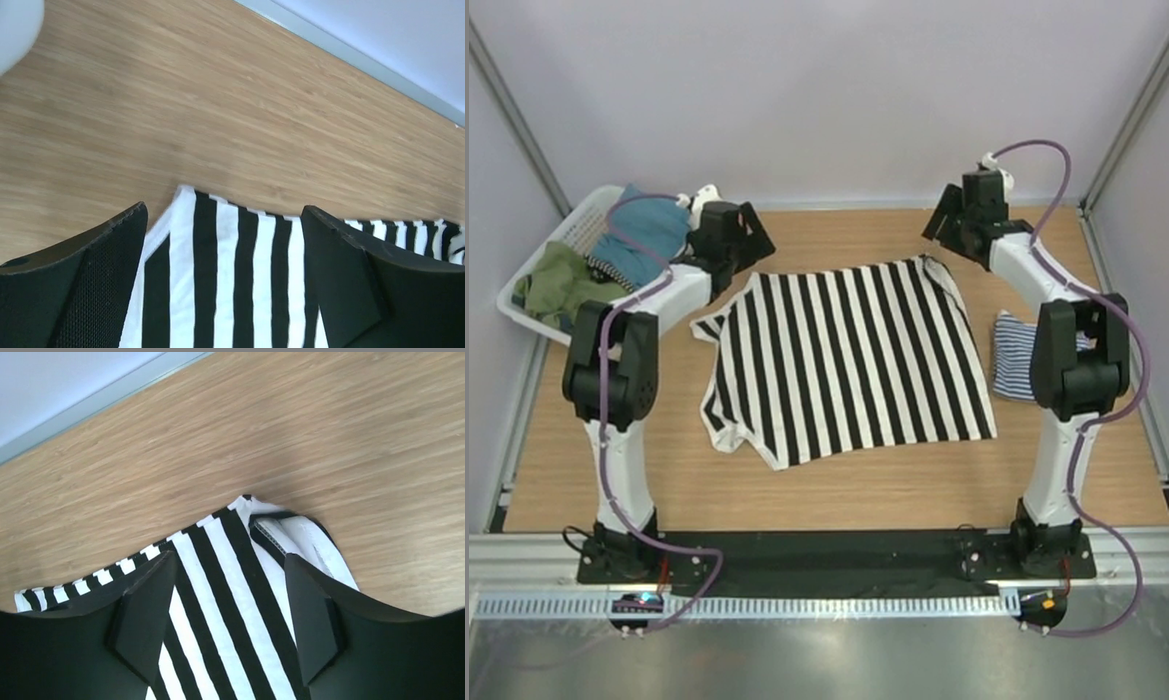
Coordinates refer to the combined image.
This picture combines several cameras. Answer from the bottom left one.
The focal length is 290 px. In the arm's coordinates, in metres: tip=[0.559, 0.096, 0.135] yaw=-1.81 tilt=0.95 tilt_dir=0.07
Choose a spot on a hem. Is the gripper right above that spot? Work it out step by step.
Hem: at (270, 536)
Going straight down, the gripper lands at: (277, 548)
Error right in the picture ≈ -0.007 m
Error up in the picture ≈ 0.011 m
Picture right, in the arm's axes = (cos(yaw), sin(yaw)) = (cos(-1.81), sin(-1.81)) = (-0.237, -0.972)
Picture up, in the arm's axes = (-sin(yaw), cos(yaw)) = (0.972, -0.237)
Move = error right × picture right + error up × picture up = -0.007 × (-0.237, -0.972) + 0.011 × (0.972, -0.237) = (0.012, 0.004) m
New position = tip + move = (0.559, 0.096) + (0.012, 0.004) = (0.571, 0.100) m
Length of the move = √(0.012² + 0.004²) = 0.013 m
Lined up (within 0.02 m)? 0.013 < 0.02, so yes
